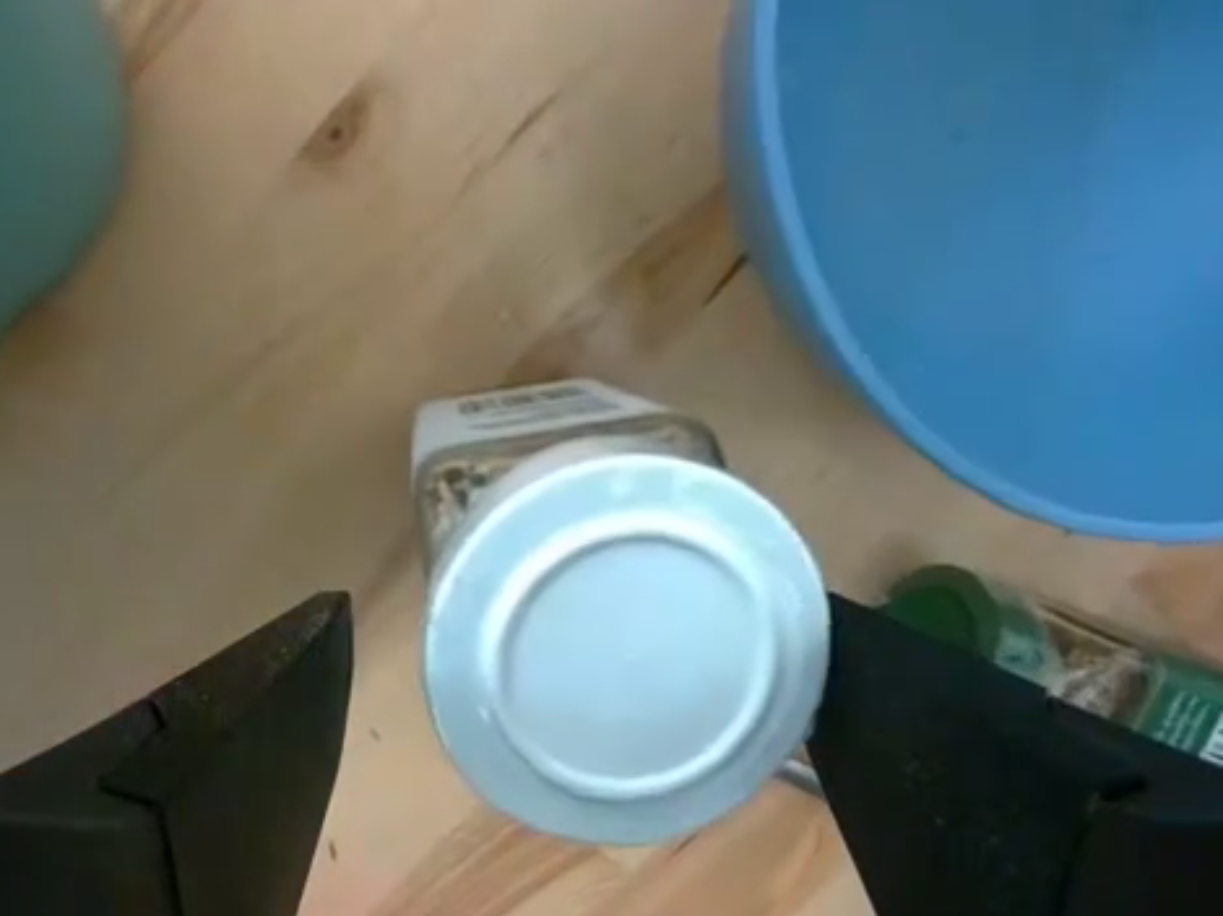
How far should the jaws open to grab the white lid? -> 4.3 cm.
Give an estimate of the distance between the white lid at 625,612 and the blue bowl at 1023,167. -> 16.2 cm.
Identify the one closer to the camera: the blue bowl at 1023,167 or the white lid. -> The white lid.
